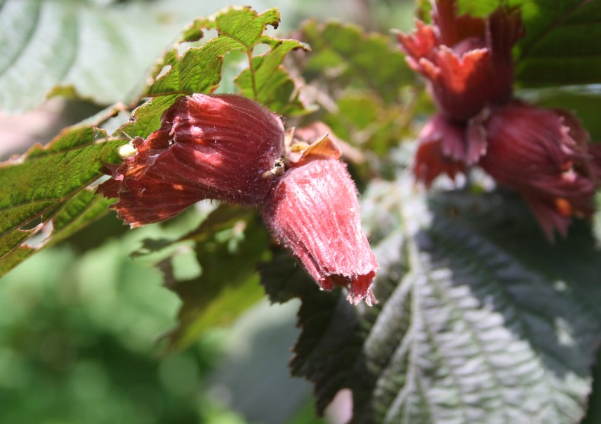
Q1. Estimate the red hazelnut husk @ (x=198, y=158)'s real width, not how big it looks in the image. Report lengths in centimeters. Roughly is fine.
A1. 2 cm

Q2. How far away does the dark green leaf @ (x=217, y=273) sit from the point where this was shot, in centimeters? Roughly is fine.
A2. 25 cm

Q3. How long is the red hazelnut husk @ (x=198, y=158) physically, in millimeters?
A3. 36 mm

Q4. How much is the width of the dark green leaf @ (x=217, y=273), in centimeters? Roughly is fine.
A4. 4 cm

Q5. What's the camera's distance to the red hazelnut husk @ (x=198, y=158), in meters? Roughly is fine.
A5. 0.18 m

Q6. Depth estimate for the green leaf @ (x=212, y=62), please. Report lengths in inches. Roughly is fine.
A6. 7 in

